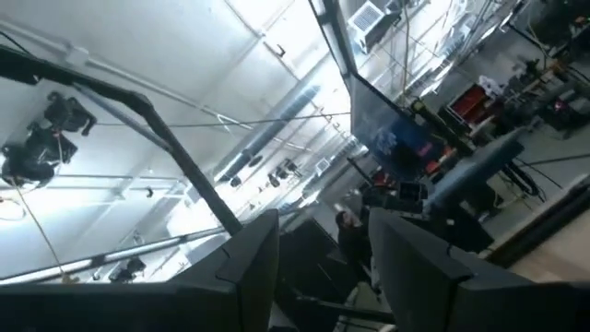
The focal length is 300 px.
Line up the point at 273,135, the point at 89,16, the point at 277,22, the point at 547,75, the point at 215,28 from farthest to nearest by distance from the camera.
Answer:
the point at 547,75
the point at 273,135
the point at 277,22
the point at 215,28
the point at 89,16

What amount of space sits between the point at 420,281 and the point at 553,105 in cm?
579.7

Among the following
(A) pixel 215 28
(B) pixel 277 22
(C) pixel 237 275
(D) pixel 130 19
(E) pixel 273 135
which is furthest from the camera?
(E) pixel 273 135

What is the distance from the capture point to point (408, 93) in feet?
15.70

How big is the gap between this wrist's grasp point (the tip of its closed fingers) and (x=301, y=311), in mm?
760

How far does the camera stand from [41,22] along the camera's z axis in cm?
164.2

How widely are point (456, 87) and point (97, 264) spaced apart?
5.44m

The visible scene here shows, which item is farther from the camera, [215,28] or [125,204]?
[125,204]

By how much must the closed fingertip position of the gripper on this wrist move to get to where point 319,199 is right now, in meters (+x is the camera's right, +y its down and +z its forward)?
(0.370, 0.501, 4.830)

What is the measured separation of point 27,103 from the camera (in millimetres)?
1915

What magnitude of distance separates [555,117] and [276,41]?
4.25 metres

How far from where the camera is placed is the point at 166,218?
161.77 inches

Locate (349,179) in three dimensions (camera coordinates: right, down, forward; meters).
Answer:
(0.876, 0.185, 4.915)

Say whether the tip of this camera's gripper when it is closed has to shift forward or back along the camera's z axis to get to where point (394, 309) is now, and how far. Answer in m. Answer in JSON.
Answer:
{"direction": "back", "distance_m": 0.023}

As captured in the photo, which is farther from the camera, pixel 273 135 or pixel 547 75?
pixel 547 75

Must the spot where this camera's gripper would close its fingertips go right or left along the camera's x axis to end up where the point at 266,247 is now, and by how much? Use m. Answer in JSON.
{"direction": "left", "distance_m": 0.019}

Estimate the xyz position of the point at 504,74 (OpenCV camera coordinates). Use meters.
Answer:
(3.296, -1.482, 4.701)

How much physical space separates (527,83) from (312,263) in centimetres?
439.8

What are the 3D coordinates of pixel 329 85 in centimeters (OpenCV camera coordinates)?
(46.2, -114.7, 416.6)

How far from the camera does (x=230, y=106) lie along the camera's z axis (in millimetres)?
3360

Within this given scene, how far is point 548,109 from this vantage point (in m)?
4.44

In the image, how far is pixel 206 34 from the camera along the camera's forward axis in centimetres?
246.6

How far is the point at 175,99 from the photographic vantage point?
8.956 feet

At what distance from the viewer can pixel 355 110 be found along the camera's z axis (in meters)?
1.36

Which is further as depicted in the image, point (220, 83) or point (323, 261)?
point (323, 261)

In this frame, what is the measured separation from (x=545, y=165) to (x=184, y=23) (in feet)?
14.78

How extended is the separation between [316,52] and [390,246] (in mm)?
3966
